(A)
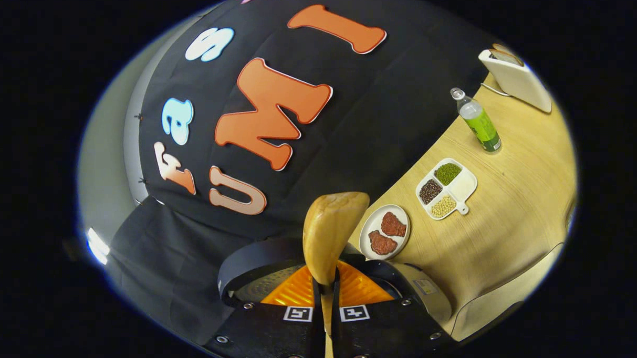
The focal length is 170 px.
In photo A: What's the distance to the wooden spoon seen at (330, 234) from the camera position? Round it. ~9 cm
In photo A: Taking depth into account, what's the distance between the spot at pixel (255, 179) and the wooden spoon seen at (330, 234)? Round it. ~65 cm
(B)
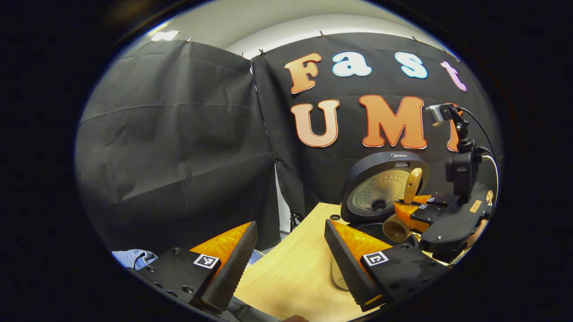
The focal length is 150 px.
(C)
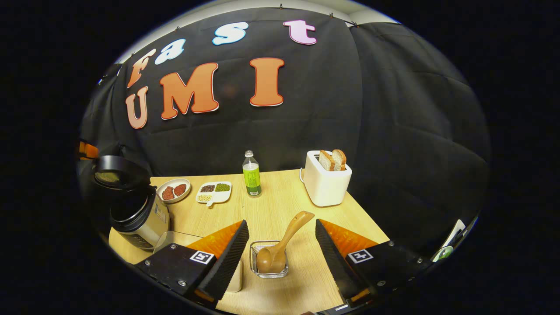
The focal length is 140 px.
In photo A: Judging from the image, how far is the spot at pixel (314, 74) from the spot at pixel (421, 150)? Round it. ~48 cm
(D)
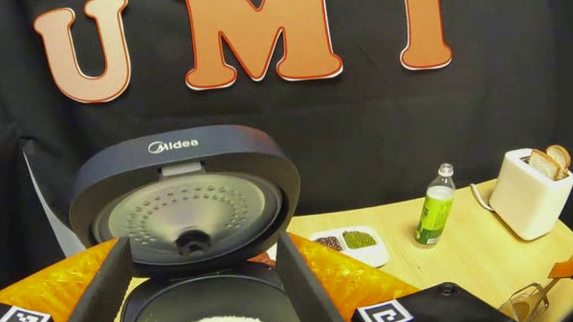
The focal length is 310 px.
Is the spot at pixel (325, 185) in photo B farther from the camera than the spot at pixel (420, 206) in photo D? yes
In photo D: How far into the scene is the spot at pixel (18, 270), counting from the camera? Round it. ~66 cm
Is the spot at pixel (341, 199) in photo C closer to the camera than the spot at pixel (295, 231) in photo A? yes
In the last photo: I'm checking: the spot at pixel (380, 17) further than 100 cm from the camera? no
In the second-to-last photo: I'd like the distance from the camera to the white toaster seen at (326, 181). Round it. ~42 cm
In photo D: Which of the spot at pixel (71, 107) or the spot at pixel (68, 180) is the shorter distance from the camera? the spot at pixel (71, 107)
